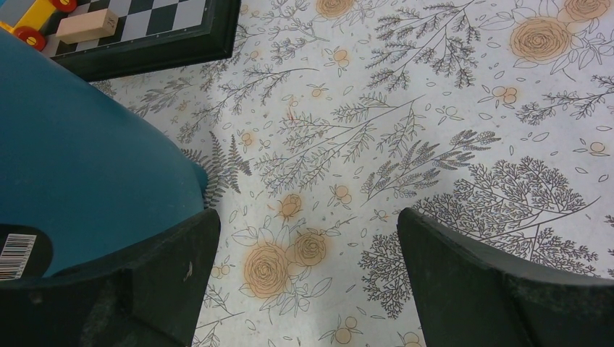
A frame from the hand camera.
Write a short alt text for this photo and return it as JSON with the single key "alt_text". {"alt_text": "Black gripper fingers over a floral-patterned surface, with a large dark blue object at the left and a checkered board in the top left corner."}
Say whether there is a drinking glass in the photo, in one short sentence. No, there is no drinking glass in the photo.
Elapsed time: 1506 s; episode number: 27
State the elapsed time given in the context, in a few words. 1506 s
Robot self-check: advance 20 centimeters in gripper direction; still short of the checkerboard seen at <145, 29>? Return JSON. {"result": true}
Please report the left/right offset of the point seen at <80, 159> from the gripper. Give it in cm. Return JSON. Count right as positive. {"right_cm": -12.0}
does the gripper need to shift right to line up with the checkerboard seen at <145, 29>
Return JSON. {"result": false}
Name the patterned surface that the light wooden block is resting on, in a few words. The checkered board
